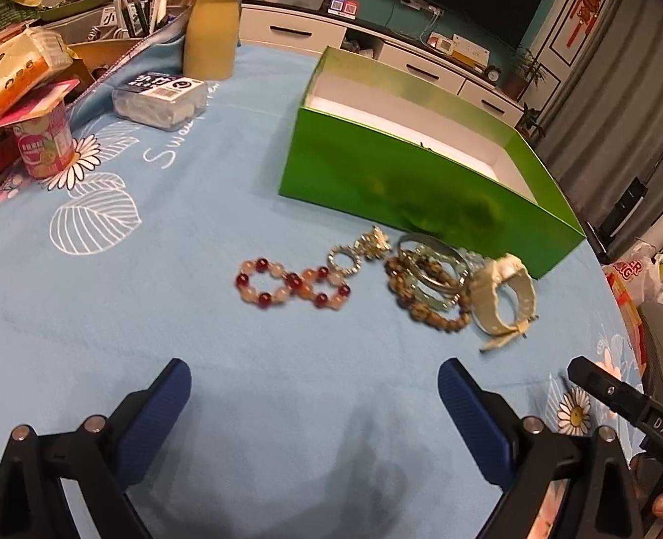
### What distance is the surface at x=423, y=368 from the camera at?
17.3 cm

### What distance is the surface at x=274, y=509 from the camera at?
10.6 cm

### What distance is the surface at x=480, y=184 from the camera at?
19.2 cm

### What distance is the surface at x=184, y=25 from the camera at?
24.9 cm

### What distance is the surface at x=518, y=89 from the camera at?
176.0 cm

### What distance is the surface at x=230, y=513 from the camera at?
9.9 cm

